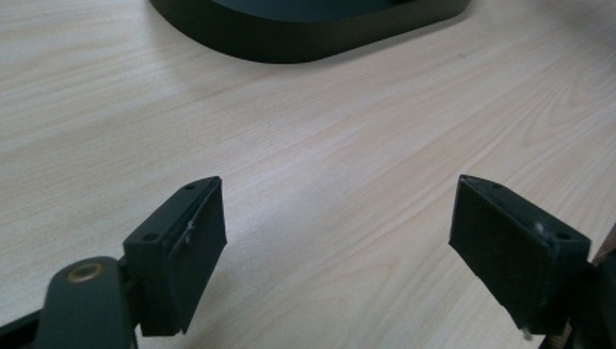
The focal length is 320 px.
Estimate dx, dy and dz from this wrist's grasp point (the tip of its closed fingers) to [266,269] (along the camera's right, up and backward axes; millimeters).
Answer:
(-27, -32, -18)

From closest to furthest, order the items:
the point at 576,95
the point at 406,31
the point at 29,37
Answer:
the point at 29,37 < the point at 406,31 < the point at 576,95

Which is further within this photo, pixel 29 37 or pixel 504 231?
pixel 29 37

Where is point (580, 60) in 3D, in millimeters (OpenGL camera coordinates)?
(254, 107, -292)

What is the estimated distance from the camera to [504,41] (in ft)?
0.888

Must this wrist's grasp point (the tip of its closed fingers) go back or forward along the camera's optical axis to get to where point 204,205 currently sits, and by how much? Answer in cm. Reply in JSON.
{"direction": "back", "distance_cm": 3.2}

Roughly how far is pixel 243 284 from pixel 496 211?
94mm

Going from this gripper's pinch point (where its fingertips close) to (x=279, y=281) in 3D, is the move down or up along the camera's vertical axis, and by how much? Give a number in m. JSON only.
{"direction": "down", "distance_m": 0.037}

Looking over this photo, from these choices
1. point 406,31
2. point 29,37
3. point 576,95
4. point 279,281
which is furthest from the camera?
point 576,95

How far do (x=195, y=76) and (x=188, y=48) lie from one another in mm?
20

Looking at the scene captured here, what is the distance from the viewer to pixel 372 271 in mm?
143

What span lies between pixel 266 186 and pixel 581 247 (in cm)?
11.4

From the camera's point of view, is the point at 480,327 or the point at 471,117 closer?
the point at 480,327

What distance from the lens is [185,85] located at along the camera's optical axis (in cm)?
16.2

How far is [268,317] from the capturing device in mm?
123

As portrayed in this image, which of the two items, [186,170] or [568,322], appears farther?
[186,170]

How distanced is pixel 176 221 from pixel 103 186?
8.0 cm

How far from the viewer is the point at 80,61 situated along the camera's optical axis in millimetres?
152

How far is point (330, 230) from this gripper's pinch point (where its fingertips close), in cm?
3.8

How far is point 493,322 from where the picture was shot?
0.146 m

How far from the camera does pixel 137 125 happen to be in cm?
14.5

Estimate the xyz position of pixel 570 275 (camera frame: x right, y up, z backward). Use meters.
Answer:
(0.053, -0.020, -0.063)

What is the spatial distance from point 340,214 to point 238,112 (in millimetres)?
74

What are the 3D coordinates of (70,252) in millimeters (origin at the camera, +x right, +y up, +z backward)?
(-88, -29, -116)

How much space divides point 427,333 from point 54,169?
6.74 inches

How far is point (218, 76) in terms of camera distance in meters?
0.171

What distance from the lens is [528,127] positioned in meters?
0.223
